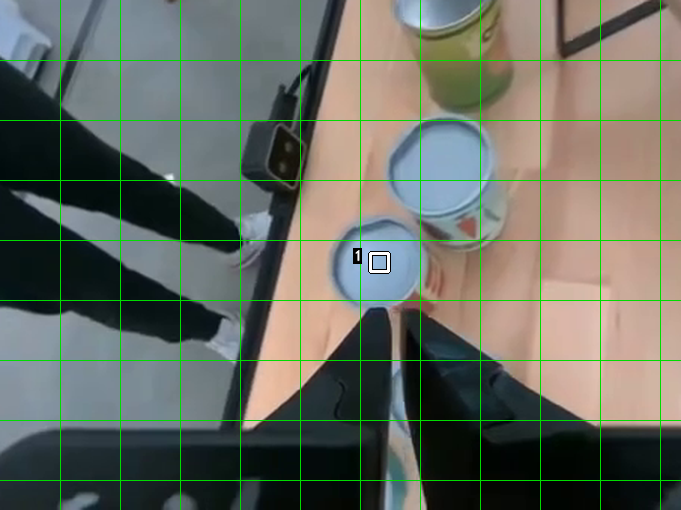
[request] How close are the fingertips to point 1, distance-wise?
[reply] Estimated at 20.1 cm.
